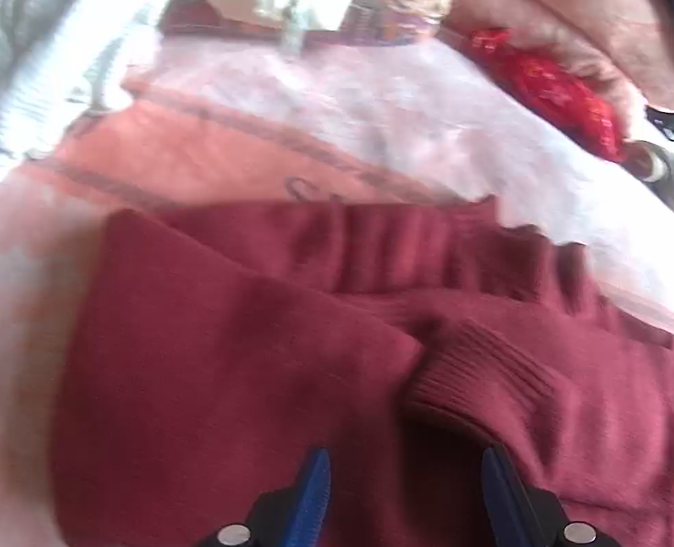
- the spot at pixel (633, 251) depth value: 0.411m
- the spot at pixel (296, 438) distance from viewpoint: 0.179m
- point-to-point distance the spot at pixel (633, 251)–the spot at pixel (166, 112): 0.510m
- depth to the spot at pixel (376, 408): 0.197m
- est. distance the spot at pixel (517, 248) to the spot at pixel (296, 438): 0.221m
